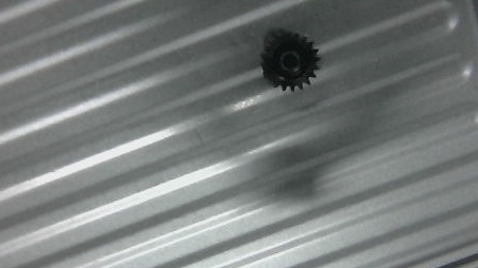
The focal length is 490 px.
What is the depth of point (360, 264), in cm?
19.9
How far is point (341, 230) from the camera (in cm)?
19.6
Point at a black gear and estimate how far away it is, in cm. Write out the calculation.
Pixel: (290, 58)
Endpoints: (262, 54), (317, 68)
Size in the image = sqrt((317 - 262)**2 + (68 - 54)**2) = 57 px
Real size ~ 2.0 cm
Distance from the camera = focal length * real size / size in the image = 490 * 2.0 / 57 = 17.2 cm
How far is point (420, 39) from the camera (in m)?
0.18
